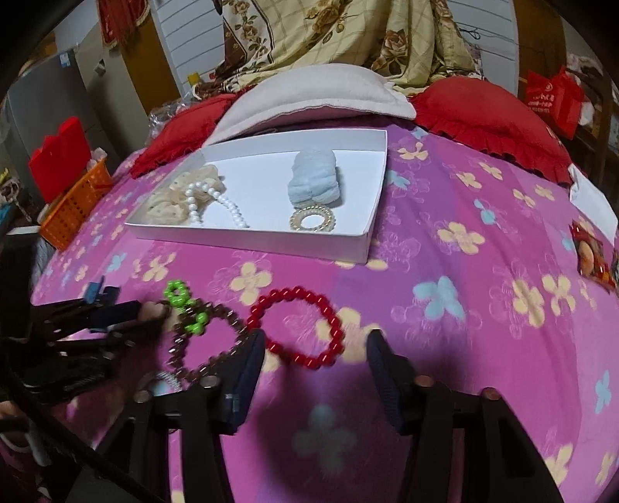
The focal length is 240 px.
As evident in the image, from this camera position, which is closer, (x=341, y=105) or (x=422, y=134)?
(x=422, y=134)

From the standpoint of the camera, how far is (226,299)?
7.40 inches

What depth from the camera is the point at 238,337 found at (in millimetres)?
162

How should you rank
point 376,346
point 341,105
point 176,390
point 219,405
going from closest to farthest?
point 219,405, point 376,346, point 176,390, point 341,105

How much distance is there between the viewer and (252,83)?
25.43 inches

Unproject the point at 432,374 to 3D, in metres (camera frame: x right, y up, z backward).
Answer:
(0.074, -0.061, -0.123)

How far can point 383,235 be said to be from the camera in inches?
7.73

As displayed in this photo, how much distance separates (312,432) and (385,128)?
42.8 cm

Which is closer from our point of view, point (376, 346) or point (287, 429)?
point (376, 346)

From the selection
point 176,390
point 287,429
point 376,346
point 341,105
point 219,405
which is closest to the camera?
point 219,405

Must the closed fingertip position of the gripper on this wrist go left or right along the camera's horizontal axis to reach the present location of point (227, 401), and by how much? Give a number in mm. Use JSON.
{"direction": "left", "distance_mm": 28}

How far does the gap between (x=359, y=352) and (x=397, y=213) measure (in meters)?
0.134

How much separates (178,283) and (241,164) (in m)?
0.235

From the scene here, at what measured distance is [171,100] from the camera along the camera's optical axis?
928 millimetres

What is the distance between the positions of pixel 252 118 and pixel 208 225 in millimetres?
276

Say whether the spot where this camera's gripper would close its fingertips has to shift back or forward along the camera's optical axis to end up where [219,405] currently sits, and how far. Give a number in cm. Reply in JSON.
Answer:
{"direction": "back", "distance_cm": 6.6}

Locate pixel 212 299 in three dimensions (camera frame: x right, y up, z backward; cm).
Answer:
(-8.4, -2.1, -19.1)

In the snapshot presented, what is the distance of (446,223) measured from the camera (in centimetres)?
19.1

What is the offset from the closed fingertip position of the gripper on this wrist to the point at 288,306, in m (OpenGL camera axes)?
(-0.018, 0.013, -0.044)

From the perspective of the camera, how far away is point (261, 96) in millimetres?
369

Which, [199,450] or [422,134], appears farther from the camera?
[422,134]

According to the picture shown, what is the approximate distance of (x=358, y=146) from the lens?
0.958ft

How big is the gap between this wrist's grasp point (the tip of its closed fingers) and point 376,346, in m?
0.043

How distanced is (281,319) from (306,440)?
0.086 m

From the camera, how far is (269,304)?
0.175m

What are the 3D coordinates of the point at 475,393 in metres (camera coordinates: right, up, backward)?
(0.100, -0.073, -0.107)

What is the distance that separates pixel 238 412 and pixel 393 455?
0.097 metres
